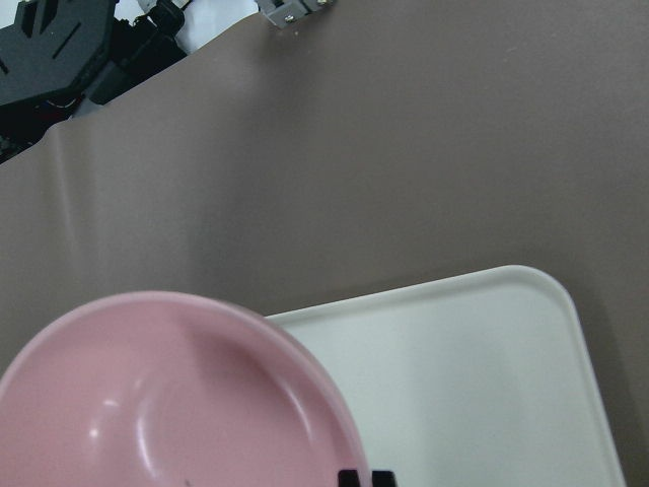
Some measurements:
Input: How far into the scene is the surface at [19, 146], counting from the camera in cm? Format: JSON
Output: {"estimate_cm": 63.4}
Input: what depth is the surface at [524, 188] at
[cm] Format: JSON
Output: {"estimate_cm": 31.2}
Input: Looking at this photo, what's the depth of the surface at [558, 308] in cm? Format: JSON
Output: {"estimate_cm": 29.2}
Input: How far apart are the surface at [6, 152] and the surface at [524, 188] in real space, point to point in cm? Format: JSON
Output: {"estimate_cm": 66.0}
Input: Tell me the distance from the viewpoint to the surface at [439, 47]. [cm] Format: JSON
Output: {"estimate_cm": 35.3}
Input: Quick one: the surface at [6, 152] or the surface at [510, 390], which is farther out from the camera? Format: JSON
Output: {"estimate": "surface at [6, 152]"}
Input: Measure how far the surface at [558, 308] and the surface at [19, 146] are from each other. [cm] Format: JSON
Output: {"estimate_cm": 67.8}
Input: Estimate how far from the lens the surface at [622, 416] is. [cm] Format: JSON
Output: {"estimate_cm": 27.1}
